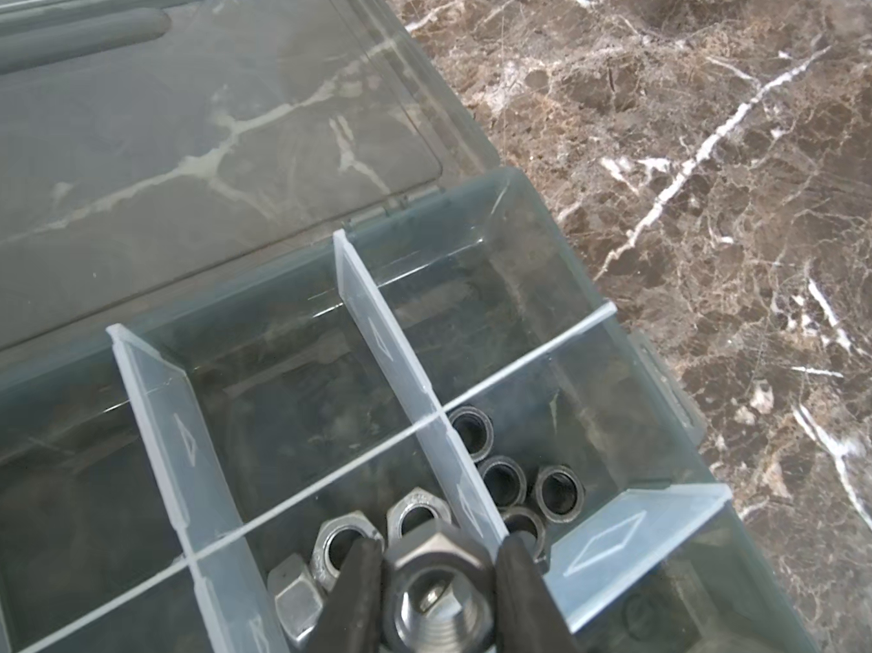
Input: If I pad the canvas so the silver nut located at <297, 597> ends up centred, which side needs the extra padding, right or left?
[1] left [2] right
Output: [1] left
Input: When the wrist drifts left in the image from above the silver nut located at <297, 597>, is it going away from or toward the box lid?
[1] away from [2] toward
Output: [2] toward
Input: After a horizontal flip of this frame, like a selfie preview, where would the box lid appear: right or left?
[1] left [2] right
Output: [2] right
Input: Is the sign of range_to(the box lid) minus range_to(the silver nut located at <297, 597>) negative or positive?
[1] negative [2] positive
Output: [2] positive
Input: Using a camera frame where z increases straight out from the lens, is the z value of the silver nut located at <297, 597> smaller than that of the box lid?
[1] no [2] yes
Output: [2] yes
